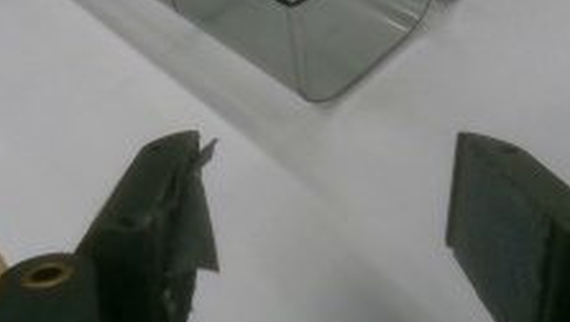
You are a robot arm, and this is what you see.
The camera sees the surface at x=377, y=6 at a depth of 6.1 in.
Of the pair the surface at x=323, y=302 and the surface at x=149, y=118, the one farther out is the surface at x=149, y=118.
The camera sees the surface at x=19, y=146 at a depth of 6.9 in.
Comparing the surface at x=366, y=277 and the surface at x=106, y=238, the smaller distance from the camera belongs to the surface at x=106, y=238.
